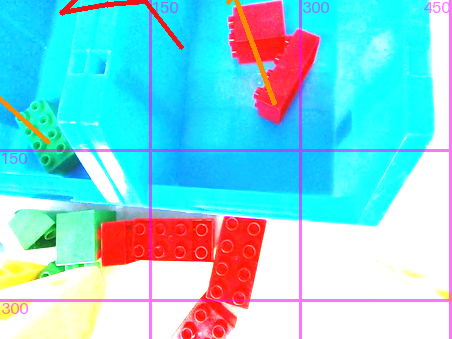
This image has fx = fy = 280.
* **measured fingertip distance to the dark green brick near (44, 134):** 22.2 centimetres.
